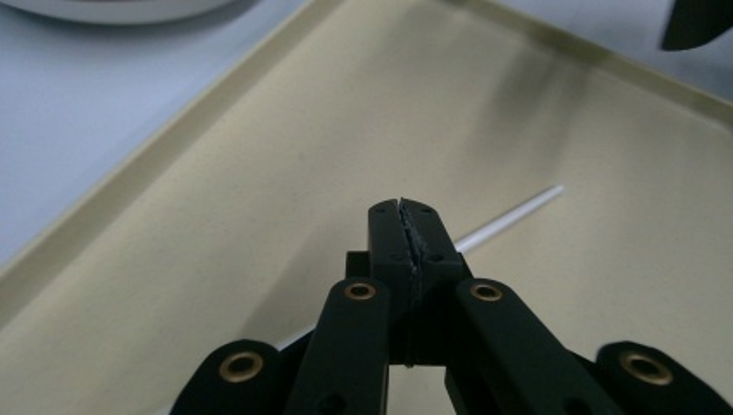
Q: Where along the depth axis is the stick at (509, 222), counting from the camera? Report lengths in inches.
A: 6.5
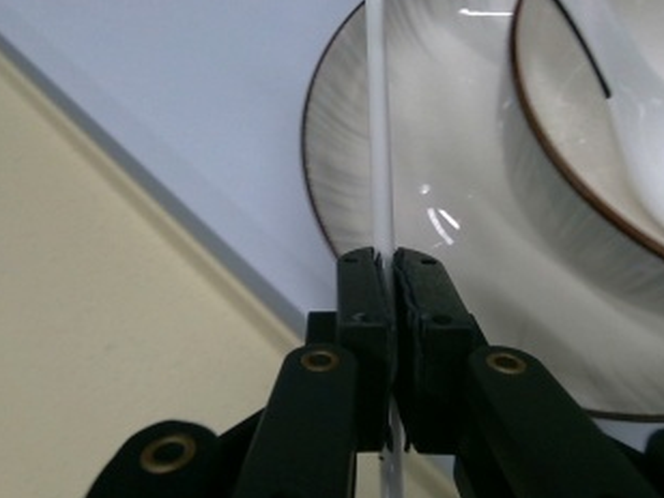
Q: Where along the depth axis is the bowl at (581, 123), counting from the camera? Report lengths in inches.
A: 6.7
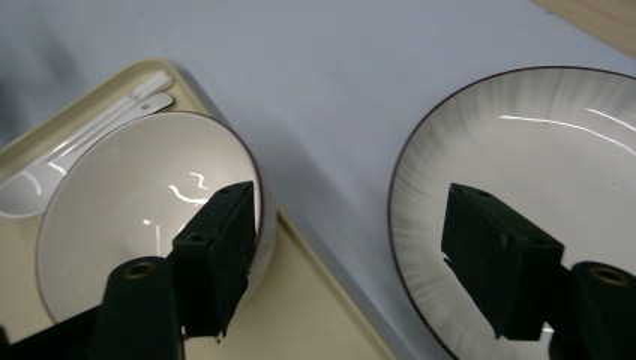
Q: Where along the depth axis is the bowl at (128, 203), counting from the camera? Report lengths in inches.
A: 7.2
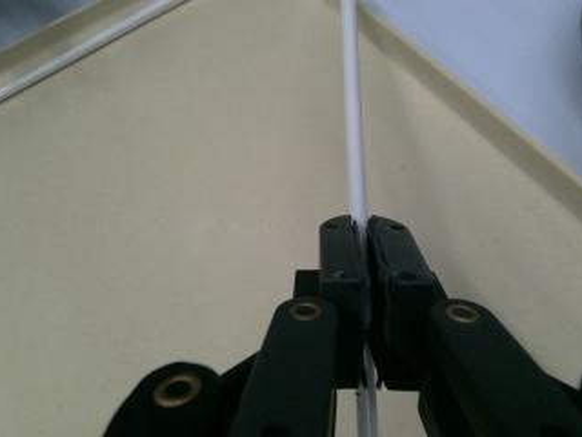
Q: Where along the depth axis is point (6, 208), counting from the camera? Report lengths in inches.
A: 8.7
